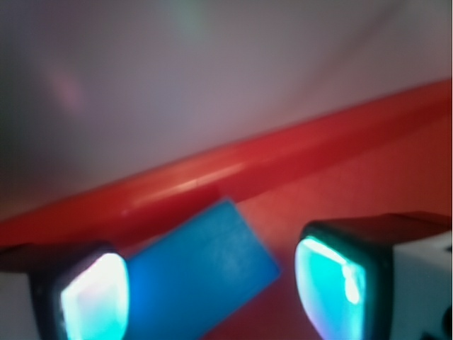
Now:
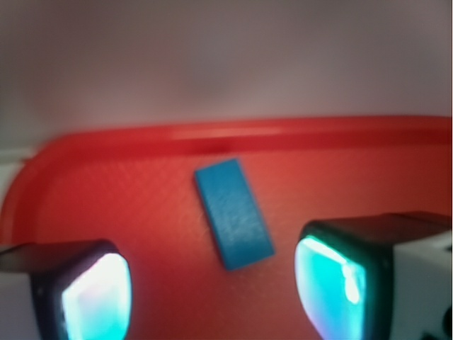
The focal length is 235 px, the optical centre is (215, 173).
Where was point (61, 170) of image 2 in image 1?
out of view
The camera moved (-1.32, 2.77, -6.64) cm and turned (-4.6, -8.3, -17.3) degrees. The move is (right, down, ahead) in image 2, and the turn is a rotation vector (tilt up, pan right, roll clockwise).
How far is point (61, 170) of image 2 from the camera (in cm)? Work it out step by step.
Match in image 1: out of view, so can't triangulate
Depth by eye ≈ 14.3 cm
